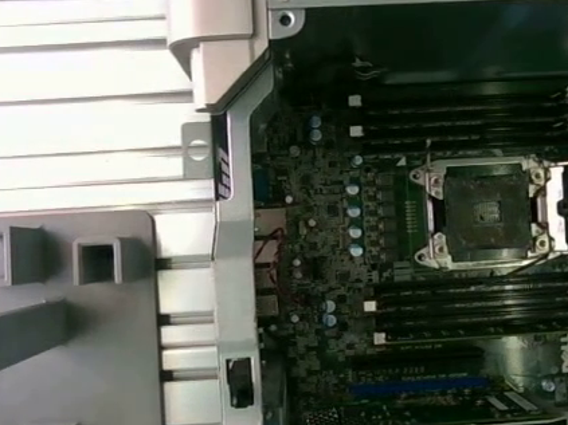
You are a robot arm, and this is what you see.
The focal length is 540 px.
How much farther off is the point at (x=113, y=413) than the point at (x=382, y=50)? 80 mm
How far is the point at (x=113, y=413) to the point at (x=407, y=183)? 259 mm
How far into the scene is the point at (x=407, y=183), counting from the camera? 360 mm
